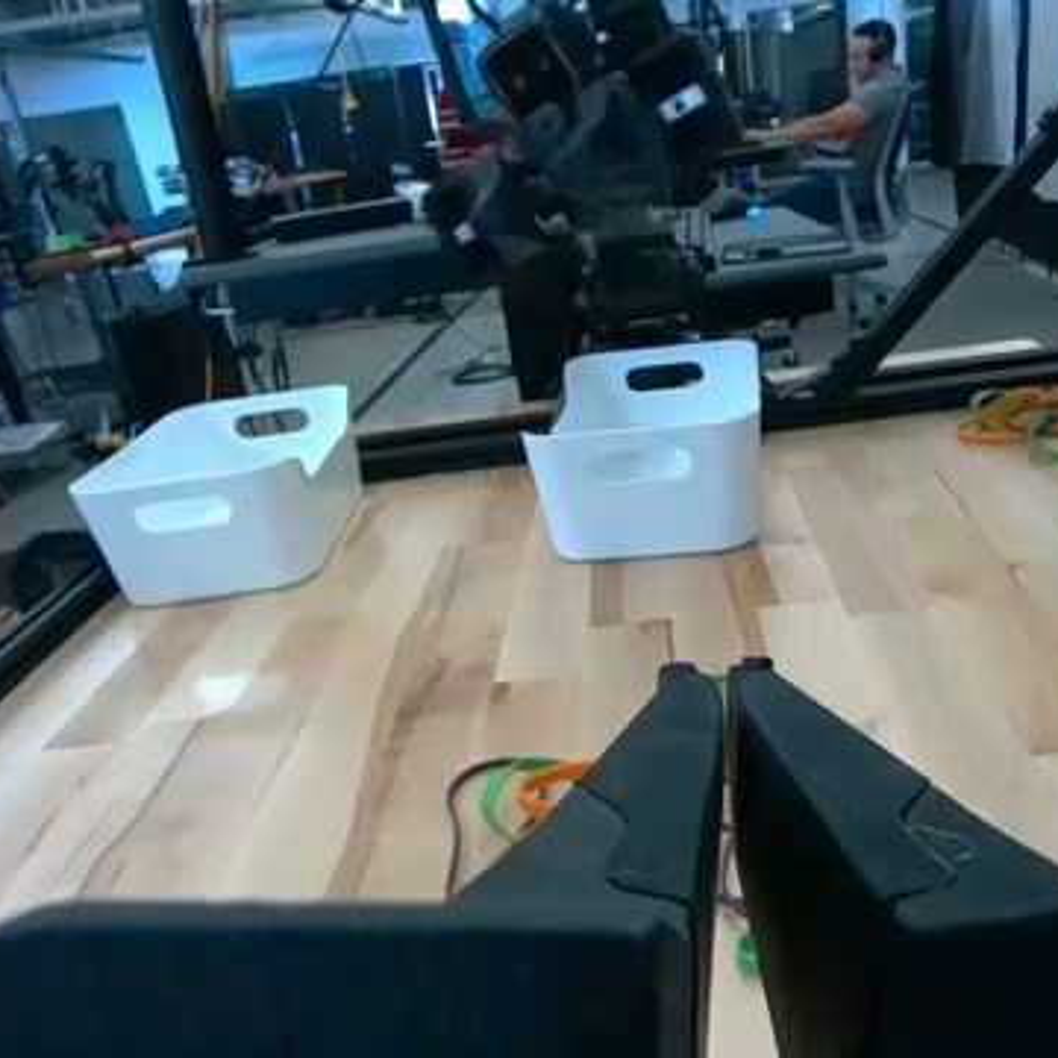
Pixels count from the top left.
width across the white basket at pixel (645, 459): 13 cm
